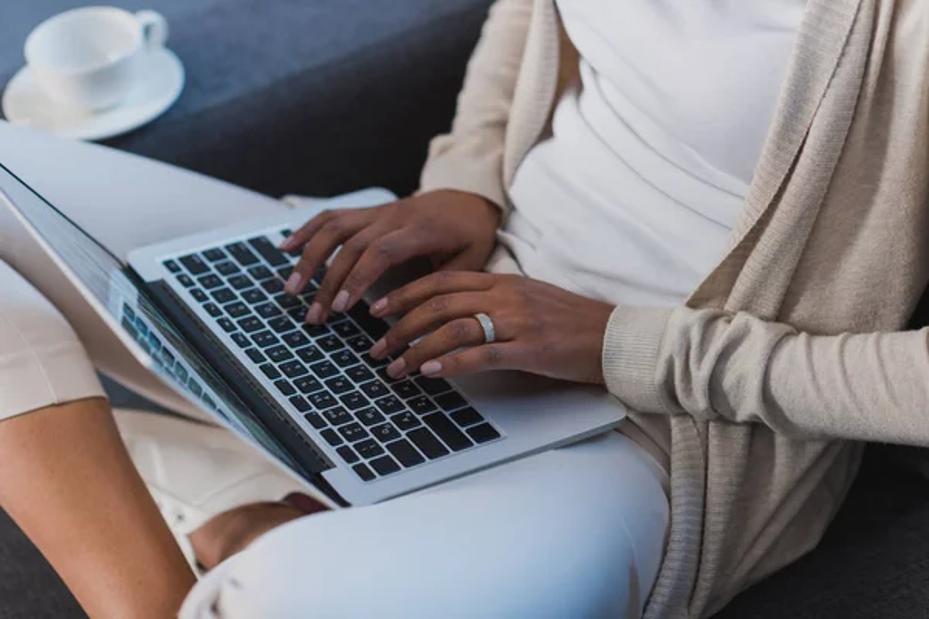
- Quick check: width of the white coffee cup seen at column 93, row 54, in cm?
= 8.6
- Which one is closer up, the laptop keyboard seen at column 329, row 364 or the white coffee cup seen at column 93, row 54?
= laptop keyboard
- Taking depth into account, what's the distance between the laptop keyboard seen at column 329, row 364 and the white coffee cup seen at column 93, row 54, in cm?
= 48.0
